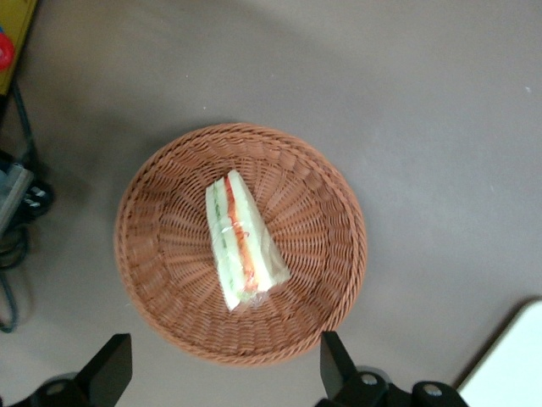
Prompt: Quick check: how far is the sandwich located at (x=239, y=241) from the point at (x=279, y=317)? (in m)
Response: 0.157

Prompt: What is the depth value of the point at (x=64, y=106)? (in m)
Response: 0.408

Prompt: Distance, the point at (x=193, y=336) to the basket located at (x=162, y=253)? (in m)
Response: 0.112

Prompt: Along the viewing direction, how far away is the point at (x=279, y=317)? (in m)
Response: 0.432

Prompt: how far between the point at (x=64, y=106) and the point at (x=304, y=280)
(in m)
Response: 0.373

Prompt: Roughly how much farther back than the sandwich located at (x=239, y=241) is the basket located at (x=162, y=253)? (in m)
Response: 0.097

